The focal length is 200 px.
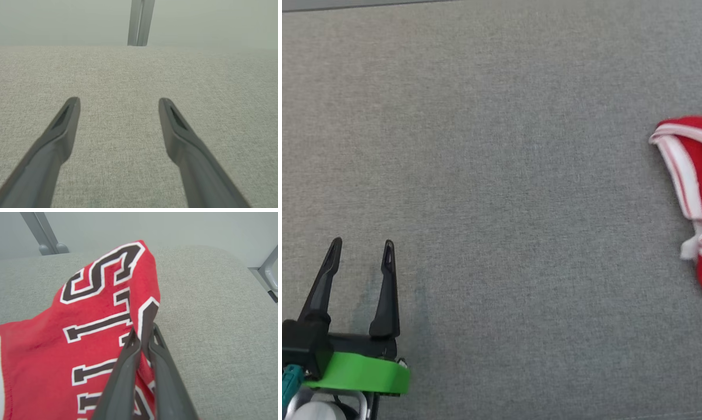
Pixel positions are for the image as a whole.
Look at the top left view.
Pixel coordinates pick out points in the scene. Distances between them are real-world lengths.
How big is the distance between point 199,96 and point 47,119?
7.85 inches

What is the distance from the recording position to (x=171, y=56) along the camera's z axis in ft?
1.237

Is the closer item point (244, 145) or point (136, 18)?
point (244, 145)

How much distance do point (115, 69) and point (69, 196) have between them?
0.200 meters

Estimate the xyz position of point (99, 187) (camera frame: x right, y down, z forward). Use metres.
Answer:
(-0.034, 0.070, 0.164)

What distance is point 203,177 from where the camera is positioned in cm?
7.0

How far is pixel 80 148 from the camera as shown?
18.7 centimetres

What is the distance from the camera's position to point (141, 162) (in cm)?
18.8

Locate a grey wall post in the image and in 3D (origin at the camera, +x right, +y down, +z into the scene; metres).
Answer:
[143, 0], at (0.017, -0.345, 0.628)

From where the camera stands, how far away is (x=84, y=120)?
213 millimetres

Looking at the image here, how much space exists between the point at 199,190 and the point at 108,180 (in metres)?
0.117

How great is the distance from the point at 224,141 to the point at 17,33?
2.255 ft

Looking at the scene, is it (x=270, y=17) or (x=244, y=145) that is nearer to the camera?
(x=244, y=145)

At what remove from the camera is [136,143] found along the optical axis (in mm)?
202

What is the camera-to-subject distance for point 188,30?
73.4cm

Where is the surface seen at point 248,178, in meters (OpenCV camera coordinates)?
(0.101, 0.068, 0.195)

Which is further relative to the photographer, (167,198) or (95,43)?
(95,43)

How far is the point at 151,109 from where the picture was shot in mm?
241
